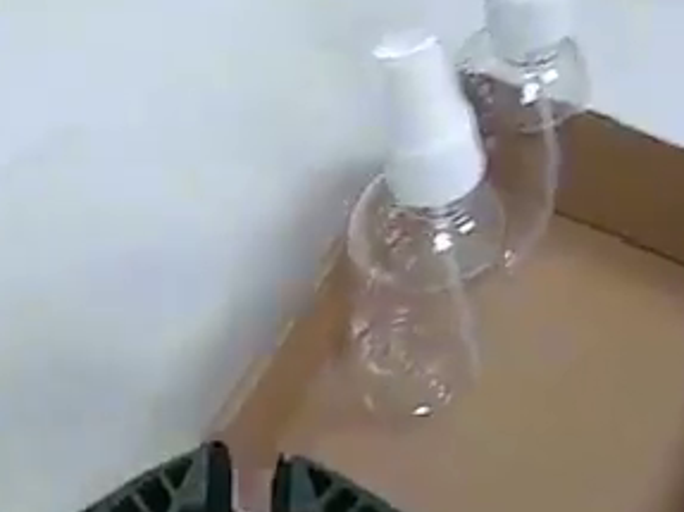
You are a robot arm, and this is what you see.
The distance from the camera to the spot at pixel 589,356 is 35.3 centimetres.
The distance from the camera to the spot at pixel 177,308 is 36.2 centimetres.
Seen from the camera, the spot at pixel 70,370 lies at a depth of 35.0 centimetres.
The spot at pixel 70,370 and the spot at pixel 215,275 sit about 5.9 centimetres from each other.
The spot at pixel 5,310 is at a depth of 36.1 centimetres.
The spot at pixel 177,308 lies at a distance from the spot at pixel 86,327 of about 3.1 centimetres.
